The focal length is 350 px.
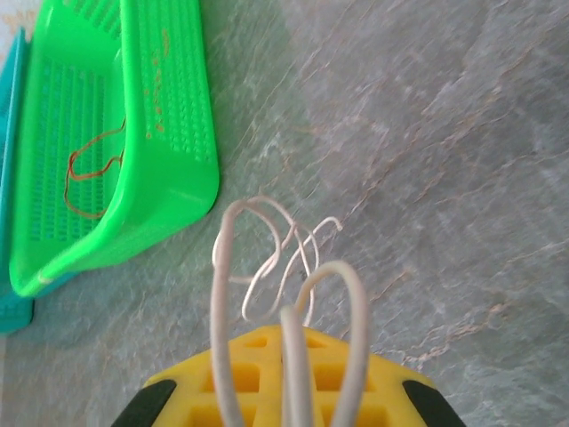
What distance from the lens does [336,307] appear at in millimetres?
208

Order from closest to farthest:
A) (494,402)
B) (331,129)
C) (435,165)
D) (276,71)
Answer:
1. (494,402)
2. (435,165)
3. (331,129)
4. (276,71)

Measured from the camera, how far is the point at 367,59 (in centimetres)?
21.9

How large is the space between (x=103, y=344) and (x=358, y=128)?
1.243ft

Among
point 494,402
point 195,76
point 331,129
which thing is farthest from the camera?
point 195,76

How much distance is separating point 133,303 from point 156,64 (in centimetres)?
24.4

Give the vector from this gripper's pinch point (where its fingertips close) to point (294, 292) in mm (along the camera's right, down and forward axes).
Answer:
(4, 19, 136)

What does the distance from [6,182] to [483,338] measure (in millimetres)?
447

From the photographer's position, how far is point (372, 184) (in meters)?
0.20

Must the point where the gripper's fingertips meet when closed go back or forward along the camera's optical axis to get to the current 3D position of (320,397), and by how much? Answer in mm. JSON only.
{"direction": "back", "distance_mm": 34}

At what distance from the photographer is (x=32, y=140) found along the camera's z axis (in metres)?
0.39

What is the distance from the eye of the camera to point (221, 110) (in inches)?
12.33

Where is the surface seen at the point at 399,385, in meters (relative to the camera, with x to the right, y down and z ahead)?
(0.020, 0.032, 0.062)

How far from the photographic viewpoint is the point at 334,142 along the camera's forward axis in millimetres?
227

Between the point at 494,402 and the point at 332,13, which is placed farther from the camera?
the point at 332,13

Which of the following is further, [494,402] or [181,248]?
[181,248]

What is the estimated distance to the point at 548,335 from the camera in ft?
0.46

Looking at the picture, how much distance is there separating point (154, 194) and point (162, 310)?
5.77 inches

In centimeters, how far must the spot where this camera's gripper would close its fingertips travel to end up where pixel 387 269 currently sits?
11.1

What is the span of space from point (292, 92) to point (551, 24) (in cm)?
15.4

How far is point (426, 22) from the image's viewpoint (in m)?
0.20

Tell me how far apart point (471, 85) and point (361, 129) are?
6.4 cm

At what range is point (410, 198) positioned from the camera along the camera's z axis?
0.19 meters

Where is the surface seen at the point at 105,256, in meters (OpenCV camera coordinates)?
(-0.159, 0.040, 0.301)

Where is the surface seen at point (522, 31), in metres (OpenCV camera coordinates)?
(0.112, -0.085, 0.164)

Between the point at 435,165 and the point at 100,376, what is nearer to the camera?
the point at 435,165

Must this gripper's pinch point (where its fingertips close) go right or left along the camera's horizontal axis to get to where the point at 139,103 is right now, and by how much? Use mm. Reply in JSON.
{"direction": "left", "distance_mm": 91}
